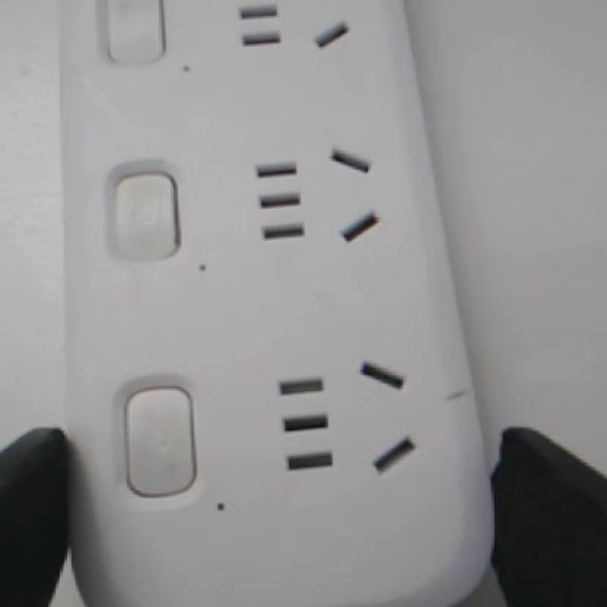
If the arm must approach the end switch from the side without crossing over the power strip in the image, should it come from the left or right?

left

To tow the end switch toward the nearer side edge of the picture, do you pull it right?

no

If this image were a map with north pointing up, which of the power strip or the end switch would lie further north?

the end switch

